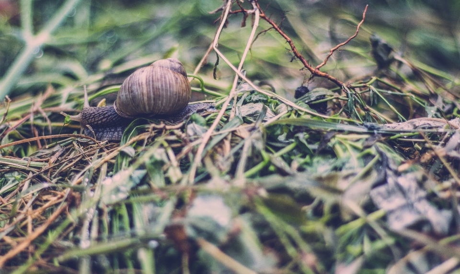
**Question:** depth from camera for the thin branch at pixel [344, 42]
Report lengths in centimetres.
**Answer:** 16.9cm

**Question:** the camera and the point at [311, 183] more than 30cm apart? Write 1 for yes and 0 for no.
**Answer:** 0

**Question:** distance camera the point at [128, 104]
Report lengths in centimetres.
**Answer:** 17.0cm

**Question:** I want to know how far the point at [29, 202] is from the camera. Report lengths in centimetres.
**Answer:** 14.5cm

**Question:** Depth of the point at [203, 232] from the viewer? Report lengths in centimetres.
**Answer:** 11.6cm

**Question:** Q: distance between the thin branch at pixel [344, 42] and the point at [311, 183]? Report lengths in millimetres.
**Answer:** 88mm

